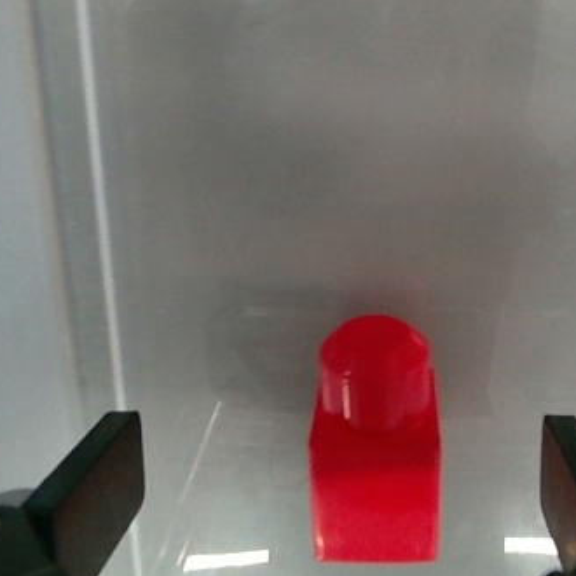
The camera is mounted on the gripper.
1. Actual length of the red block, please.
Approx. 5.9 centimeters.
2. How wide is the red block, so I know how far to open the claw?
Approx. 3.1 centimeters.
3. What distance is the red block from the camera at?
Approx. 15.6 centimeters.
